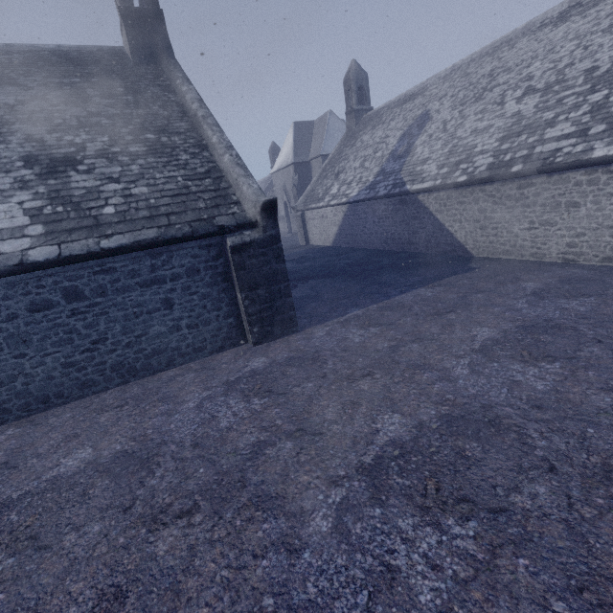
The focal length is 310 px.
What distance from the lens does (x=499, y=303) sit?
743 cm

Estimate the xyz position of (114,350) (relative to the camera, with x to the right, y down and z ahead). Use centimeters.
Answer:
(-407, 92, 650)

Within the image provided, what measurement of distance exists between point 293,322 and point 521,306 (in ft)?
17.5

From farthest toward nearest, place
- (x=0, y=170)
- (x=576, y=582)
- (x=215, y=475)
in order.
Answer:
(x=0, y=170), (x=215, y=475), (x=576, y=582)

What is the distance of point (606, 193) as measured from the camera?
8.22 m

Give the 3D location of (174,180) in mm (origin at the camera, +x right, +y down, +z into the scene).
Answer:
(-3129, -2992, 7281)

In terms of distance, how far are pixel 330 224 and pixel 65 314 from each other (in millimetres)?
17910

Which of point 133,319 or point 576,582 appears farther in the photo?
point 133,319

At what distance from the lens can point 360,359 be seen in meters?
5.99

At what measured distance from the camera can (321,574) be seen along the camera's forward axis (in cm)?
263

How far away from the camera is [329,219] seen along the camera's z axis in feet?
71.1

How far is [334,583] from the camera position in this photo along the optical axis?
255 cm

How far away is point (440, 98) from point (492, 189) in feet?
29.9

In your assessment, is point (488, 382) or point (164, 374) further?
point (164, 374)

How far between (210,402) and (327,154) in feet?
102

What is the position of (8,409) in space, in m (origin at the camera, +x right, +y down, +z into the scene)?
(-5.77, 1.99, 5.93)

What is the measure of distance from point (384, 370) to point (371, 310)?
3130 mm

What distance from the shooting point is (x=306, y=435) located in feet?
14.0

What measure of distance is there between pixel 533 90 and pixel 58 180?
15.4 m

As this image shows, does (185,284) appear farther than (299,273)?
No

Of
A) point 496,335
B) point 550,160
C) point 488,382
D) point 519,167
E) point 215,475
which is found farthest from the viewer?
point 519,167

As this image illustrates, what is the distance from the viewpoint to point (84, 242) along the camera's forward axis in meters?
5.89

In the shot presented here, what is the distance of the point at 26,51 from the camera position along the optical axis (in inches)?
366
